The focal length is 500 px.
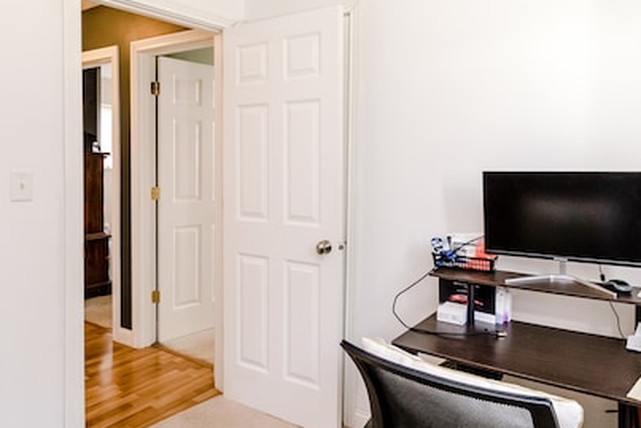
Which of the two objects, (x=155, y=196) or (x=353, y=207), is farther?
(x=155, y=196)

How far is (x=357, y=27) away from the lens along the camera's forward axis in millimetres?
2418

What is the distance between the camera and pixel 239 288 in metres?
2.83

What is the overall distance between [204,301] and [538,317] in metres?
2.75

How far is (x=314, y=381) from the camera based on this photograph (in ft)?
8.33

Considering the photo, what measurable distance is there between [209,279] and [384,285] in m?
2.01

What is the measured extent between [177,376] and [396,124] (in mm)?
2111

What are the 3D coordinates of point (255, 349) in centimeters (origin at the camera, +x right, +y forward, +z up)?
(-35, 278, -73)

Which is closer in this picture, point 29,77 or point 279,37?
point 29,77

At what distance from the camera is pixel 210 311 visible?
412cm

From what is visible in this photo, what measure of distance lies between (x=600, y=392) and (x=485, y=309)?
62 centimetres

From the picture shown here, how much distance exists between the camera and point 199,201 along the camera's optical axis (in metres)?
3.91

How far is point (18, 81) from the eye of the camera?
2.05m

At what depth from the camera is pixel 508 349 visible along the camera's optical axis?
1.74 meters

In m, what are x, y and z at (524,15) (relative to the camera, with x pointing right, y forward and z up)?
(0.84, 1.96, 0.82)

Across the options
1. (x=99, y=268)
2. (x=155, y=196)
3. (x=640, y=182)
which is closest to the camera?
(x=640, y=182)

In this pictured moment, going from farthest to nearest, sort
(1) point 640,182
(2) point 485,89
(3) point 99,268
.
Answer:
(3) point 99,268 > (2) point 485,89 > (1) point 640,182

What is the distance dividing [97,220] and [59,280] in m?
2.82

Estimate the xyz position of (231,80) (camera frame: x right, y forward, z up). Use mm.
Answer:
(-484, 2759, 740)

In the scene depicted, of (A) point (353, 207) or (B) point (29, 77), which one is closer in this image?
(B) point (29, 77)

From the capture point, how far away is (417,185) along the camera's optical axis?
7.57 feet

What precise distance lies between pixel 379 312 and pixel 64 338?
4.66 ft

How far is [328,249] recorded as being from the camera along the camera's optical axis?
243 centimetres
